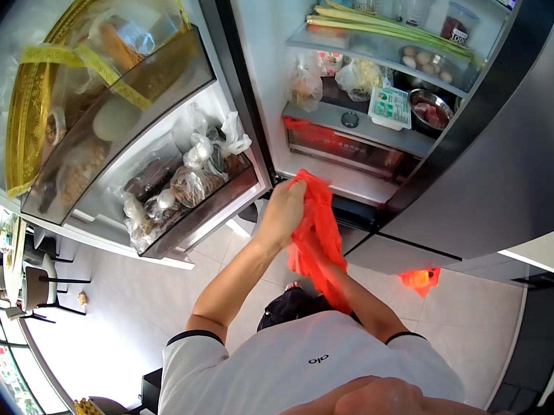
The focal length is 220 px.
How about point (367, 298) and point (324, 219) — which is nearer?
point (324, 219)

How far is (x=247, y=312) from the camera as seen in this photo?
1.375 meters

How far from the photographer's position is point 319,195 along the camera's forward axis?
0.322 metres

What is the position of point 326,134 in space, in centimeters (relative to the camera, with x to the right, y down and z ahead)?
(13.2, -19.5, 56.2)

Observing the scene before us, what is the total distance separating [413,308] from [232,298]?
142.1 centimetres

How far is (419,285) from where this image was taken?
44.00 inches

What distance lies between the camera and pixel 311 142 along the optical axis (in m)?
0.614

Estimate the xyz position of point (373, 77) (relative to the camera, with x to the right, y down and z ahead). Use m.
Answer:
(0.250, -0.346, 0.472)

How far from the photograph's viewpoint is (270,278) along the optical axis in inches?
52.57

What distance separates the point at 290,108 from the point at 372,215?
1.467 ft

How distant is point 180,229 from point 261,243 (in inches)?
6.47

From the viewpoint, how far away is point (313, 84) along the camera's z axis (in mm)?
482

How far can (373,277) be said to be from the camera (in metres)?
1.364

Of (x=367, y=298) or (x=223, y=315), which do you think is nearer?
(x=223, y=315)

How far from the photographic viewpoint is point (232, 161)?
0.401 m

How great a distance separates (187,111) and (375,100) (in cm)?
43.6

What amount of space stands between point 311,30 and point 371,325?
0.722 metres

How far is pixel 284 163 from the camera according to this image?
714 mm

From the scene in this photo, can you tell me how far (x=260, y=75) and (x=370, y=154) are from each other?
375mm

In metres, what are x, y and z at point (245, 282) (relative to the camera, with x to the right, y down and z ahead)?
(-0.049, 0.115, 0.327)
